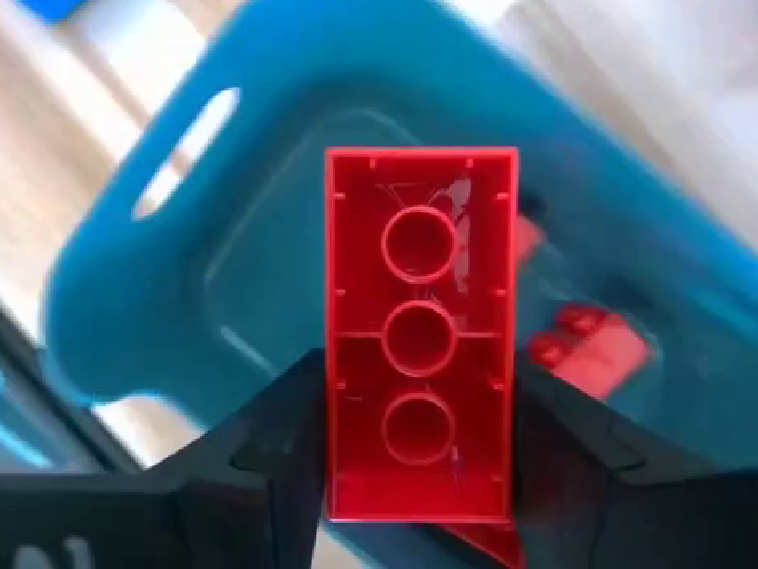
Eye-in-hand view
toward the teal bin located at (186, 303), the camera-relative depth direction for the red block located at (411, 423): farther
In the photo, the teal bin located at (186, 303) appears, relative to the red block located at (411, 423), more to the left.
Considering only the image's vertical axis, the way the red block located at (411, 423) lies from the teal bin located at (186, 303) is down.
